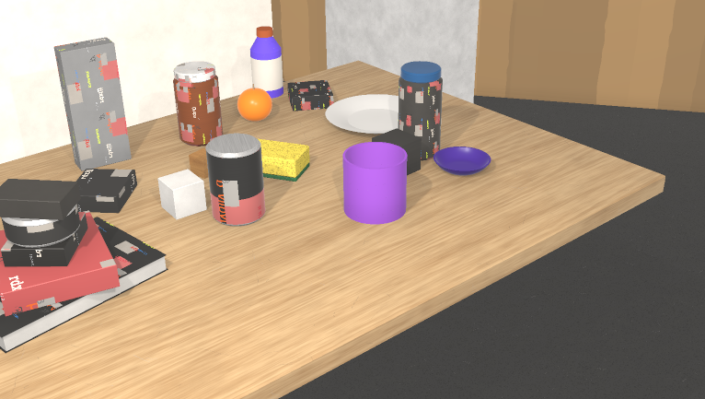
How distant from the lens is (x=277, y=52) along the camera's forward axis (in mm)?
1565

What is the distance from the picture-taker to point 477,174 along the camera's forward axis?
130.4cm

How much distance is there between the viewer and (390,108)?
1.529 metres

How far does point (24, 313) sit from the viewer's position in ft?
3.149

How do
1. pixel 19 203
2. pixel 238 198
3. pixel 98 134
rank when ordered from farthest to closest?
pixel 98 134 > pixel 238 198 > pixel 19 203

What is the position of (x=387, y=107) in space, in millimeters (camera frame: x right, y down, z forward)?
(63, -165, 1532)

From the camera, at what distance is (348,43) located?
2.848m

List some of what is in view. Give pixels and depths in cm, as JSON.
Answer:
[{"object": "jar", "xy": [421, 104], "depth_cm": 129.9}, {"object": "sponge", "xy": [283, 159], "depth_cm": 127.9}, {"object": "can", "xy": [236, 179], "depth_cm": 113.5}, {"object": "plate", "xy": [365, 113], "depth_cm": 151.3}]

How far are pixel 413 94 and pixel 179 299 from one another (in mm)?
492

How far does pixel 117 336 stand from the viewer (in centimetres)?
95.7

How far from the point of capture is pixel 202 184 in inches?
47.04

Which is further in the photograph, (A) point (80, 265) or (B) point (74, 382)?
(A) point (80, 265)

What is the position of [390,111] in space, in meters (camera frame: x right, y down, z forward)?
(0.068, -0.157, 1.522)

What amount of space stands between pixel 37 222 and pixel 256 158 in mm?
300

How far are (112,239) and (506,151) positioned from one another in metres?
0.633

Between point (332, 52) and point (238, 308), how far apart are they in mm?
2029

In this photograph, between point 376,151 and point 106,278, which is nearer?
point 106,278

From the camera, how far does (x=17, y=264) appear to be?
3.240 feet
